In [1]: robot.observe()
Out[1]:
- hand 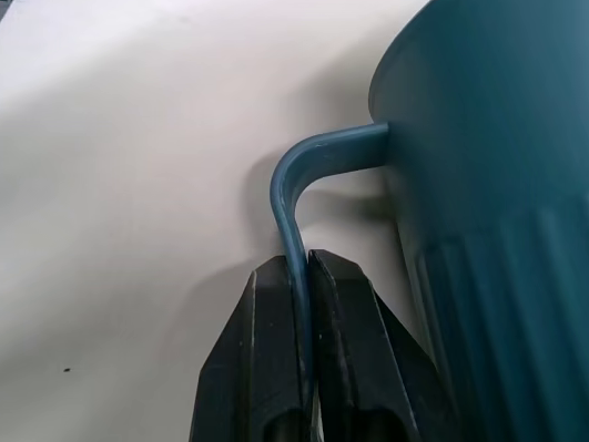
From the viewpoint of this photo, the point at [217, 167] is 5 inches away.
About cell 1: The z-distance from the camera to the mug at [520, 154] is 3 inches.
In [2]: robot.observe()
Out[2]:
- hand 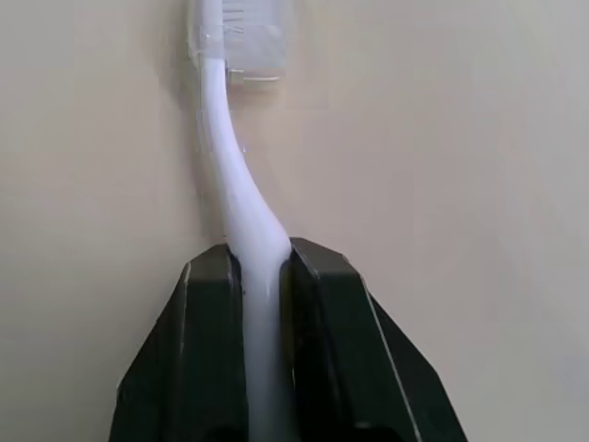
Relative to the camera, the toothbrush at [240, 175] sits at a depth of 4 inches.
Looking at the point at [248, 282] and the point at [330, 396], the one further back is the point at [248, 282].
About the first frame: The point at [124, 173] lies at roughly 5 inches from the camera.
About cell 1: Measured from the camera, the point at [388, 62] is 4 inches away.
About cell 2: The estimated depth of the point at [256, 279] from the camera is 3 inches.
